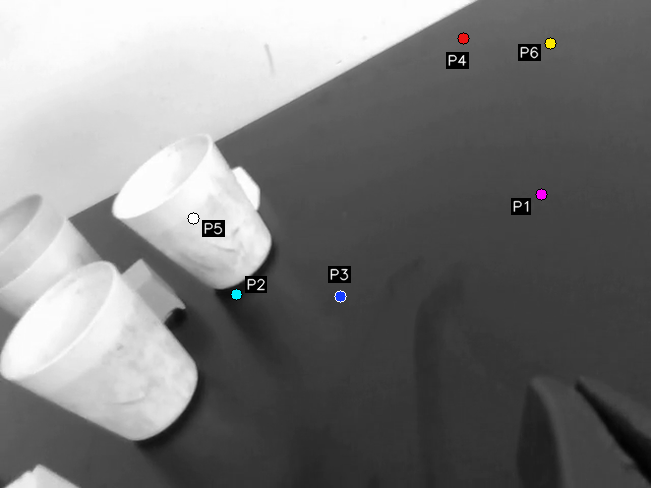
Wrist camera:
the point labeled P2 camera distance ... 36.3 centimeters
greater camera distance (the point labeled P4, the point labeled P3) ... The point labeled P4
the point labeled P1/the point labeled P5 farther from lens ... The point labeled P5
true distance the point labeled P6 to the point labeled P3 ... 20.4 centimeters
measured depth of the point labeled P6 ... 37.1 centimeters
